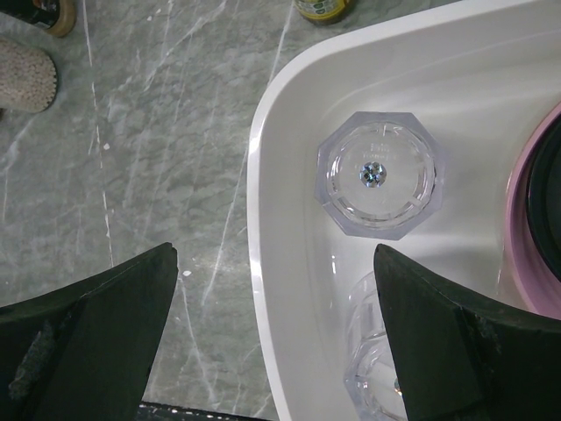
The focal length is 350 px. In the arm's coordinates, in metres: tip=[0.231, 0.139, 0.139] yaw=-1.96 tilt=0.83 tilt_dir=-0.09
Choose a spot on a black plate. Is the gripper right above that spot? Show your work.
Black plate: pixel (544, 180)
Going straight down, the gripper lands at: (332, 218)
Error right in the picture ≈ 0.129 m
Error up in the picture ≈ 0.030 m
Picture right, in the arm's axes = (cos(yaw), sin(yaw)) = (cos(-1.96), sin(-1.96)) = (-0.379, -0.925)
Picture up, in the arm's axes = (-sin(yaw), cos(yaw)) = (0.925, -0.379)
Move = error right × picture right + error up × picture up = 0.129 × (-0.379, -0.925) + 0.030 × (0.925, -0.379) = (-0.021, -0.131) m
Goal = tip + move = (0.231, 0.139) + (-0.021, -0.131) = (0.210, 0.008) m
Distance to move = √((-0.021)² + (-0.131)²) = 0.133 m
Lined up (within 0.02 m)? 0.133 ≥ 0.02, so no
